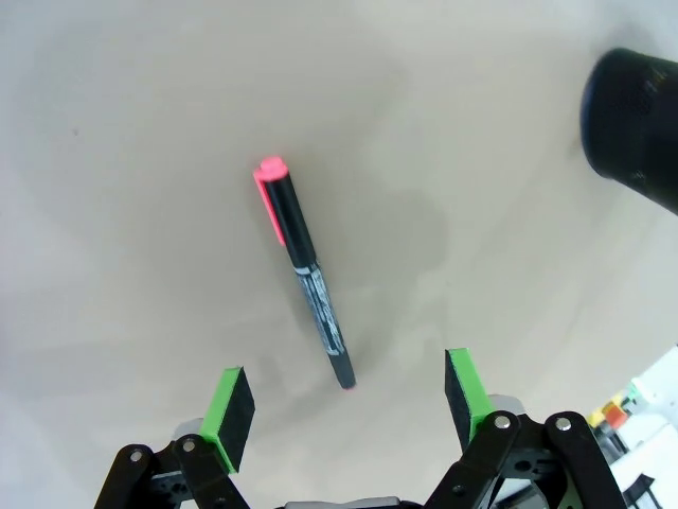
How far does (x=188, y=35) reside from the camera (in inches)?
4.45

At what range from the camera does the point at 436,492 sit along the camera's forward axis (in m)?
0.081

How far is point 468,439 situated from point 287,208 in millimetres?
106

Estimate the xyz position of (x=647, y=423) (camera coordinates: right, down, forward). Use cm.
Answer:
(90.5, 47.5, 80.3)

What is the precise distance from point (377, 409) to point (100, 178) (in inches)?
8.24

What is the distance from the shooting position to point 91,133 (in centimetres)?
12.0

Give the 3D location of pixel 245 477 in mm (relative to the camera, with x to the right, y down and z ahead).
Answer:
(-73, 163, 254)

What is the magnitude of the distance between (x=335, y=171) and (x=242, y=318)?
83mm

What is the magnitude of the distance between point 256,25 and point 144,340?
15.2 centimetres

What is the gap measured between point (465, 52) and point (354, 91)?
0.052m

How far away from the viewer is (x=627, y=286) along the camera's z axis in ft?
0.826

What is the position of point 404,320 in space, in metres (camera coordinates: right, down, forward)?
(0.034, 0.031, 0.205)

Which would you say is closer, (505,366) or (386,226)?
(386,226)

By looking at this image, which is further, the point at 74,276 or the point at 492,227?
the point at 492,227

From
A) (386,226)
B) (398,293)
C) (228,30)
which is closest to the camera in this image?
(228,30)

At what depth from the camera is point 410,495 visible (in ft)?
1.103

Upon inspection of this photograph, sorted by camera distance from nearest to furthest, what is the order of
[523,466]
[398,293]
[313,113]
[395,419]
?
[523,466], [313,113], [398,293], [395,419]

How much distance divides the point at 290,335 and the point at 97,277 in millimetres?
99

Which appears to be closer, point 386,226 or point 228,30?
point 228,30

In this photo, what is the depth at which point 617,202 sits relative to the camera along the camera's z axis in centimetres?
20.2

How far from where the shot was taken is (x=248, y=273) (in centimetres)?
16.8

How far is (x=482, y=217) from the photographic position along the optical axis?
183mm

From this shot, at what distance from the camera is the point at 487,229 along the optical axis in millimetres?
187
